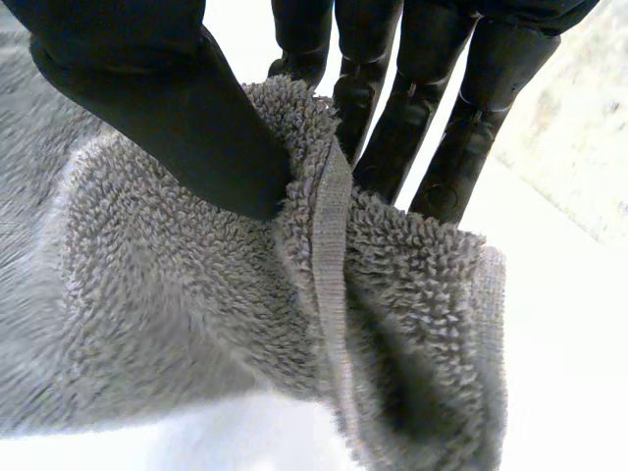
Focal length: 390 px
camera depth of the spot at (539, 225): 51.6 cm
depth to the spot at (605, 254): 54.9 cm
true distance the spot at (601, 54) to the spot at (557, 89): 6.2 cm
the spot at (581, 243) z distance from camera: 53.7 cm
